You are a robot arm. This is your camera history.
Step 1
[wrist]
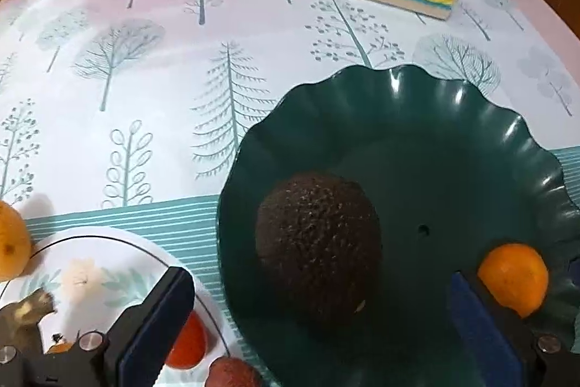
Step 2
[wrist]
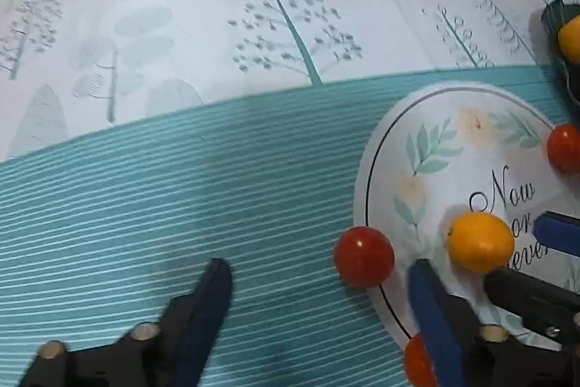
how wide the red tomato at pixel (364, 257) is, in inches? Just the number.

1.0

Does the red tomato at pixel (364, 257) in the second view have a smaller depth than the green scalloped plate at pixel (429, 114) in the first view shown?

yes

